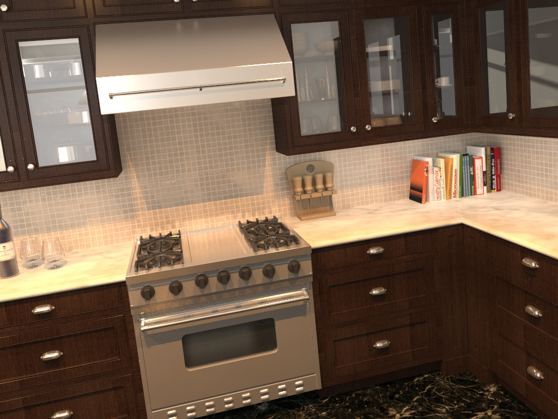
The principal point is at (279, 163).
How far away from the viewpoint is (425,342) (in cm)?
274

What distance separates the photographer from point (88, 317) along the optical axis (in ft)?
7.51

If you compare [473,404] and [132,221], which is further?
[132,221]

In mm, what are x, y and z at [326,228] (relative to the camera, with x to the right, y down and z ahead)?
(268, 369, 2737)

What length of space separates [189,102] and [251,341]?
4.14 ft

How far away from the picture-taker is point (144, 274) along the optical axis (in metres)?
2.26

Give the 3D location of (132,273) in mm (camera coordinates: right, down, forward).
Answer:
(-697, 517, 2284)

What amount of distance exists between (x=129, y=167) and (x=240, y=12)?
1100mm

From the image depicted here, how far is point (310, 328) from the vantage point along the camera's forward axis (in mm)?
2539

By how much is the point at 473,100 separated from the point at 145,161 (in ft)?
6.65

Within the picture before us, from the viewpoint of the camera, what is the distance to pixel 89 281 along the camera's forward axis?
2.26m

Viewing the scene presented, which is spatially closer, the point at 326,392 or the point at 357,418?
the point at 357,418

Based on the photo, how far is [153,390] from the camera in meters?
2.38

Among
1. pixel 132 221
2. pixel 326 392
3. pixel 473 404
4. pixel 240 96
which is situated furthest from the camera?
pixel 132 221

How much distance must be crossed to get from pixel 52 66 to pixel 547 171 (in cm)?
281

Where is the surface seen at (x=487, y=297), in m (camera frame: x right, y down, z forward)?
(1.11, 0.71, 2.56)

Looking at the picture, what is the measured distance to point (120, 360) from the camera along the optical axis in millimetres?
2348

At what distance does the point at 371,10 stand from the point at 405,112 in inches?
24.6

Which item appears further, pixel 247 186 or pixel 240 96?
pixel 247 186

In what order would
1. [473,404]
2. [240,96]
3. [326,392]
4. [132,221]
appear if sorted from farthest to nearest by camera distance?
[132,221], [326,392], [473,404], [240,96]

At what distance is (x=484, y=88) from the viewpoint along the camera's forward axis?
2851 millimetres

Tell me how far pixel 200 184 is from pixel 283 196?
0.53m

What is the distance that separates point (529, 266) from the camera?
219cm
